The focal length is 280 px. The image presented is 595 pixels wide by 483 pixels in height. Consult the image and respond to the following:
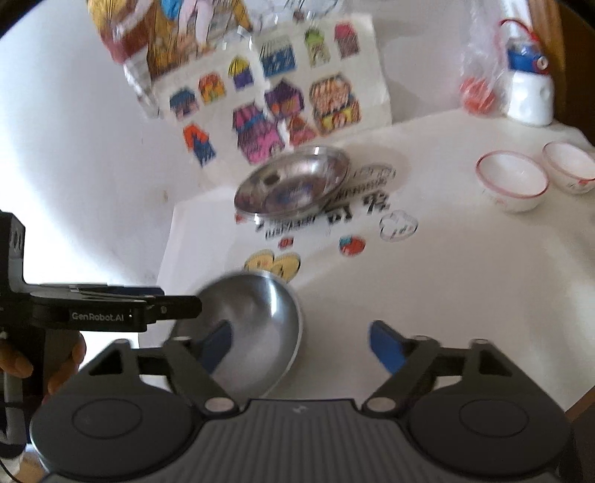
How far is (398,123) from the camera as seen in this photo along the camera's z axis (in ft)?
1.422

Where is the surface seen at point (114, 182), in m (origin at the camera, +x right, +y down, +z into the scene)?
(-0.368, -0.150, 0.439)

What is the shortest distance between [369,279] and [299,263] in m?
0.079

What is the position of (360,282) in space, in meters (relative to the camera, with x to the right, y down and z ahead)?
(0.054, 0.022, 0.247)

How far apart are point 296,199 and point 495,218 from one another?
24.5cm

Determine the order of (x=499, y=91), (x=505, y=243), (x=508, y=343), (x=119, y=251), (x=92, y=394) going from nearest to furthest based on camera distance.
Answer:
(x=92, y=394) → (x=508, y=343) → (x=505, y=243) → (x=499, y=91) → (x=119, y=251)

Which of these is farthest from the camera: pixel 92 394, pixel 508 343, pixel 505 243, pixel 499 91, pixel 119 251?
pixel 119 251

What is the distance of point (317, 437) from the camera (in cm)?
4.6

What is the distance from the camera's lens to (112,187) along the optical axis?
1.458ft

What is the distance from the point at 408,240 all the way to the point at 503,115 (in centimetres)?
36.8

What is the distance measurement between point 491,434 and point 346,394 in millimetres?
158

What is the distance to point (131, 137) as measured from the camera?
388mm

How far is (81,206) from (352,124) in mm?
580

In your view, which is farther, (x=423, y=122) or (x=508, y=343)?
(x=423, y=122)

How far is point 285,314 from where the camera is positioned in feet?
0.649

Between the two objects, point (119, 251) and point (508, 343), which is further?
point (119, 251)

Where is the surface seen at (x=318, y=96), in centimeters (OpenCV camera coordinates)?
(2.8, -26.8, 39.9)

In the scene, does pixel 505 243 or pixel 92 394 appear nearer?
pixel 92 394

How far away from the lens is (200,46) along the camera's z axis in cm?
31.0

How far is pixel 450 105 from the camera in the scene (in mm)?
414

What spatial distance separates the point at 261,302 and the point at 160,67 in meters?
0.404

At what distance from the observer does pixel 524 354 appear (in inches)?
5.69

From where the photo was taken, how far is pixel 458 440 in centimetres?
3.9
